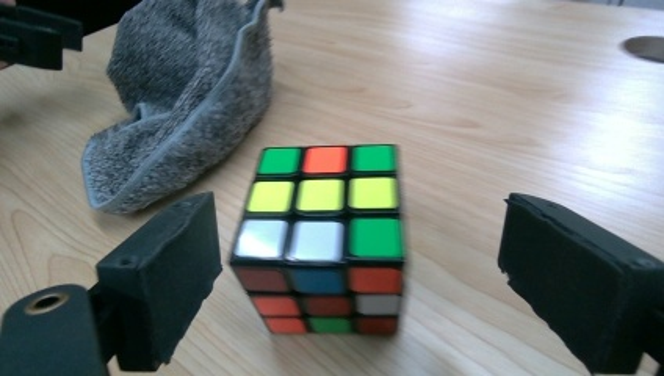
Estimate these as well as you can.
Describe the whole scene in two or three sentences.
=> A scrambled puzzle cube with colored stickers sits on a light wood-grain table between two black gripper fingers. Behind it to the left is a crumpled grey cloth. Part of another black object shows at the upper left edge, and there is a dark round spot on the table at the upper right.
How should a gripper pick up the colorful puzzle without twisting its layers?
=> Squeeze opposite sides evenly and lift straight up.
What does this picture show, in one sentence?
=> A scrambled puzzle cube on a wooden-looking table, with black gripper fingers on either side and a grey cloth behind it.
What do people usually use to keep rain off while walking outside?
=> An umbrella
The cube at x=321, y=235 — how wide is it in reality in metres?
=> 0.055 m
